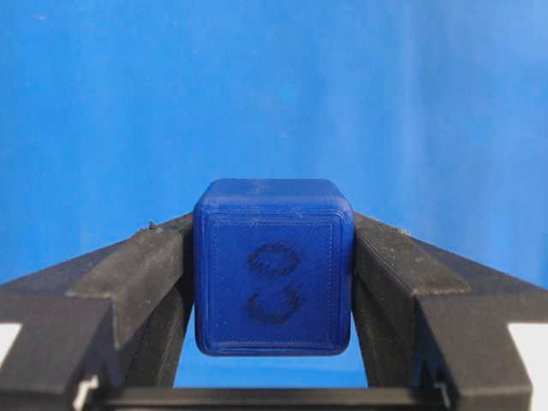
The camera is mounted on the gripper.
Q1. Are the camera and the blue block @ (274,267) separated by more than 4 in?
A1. yes

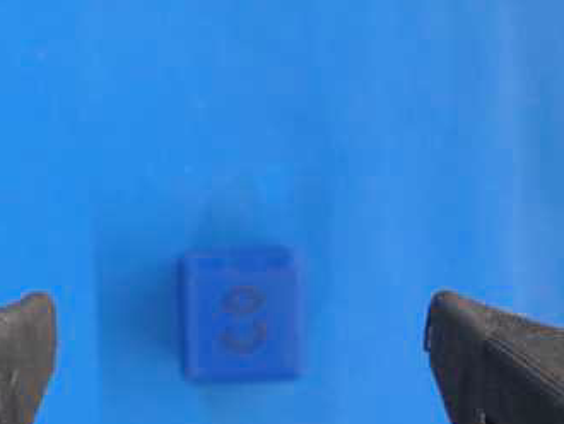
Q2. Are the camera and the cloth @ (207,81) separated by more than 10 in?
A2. yes

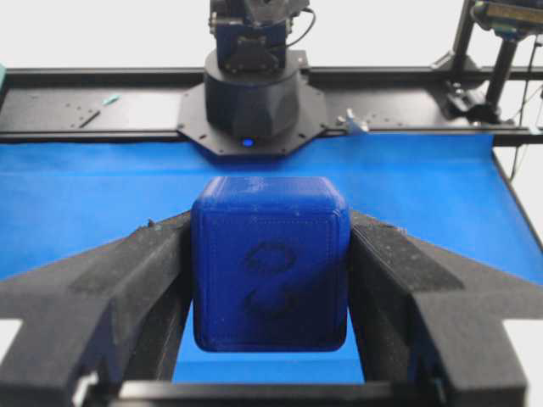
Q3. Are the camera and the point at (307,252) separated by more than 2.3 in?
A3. yes

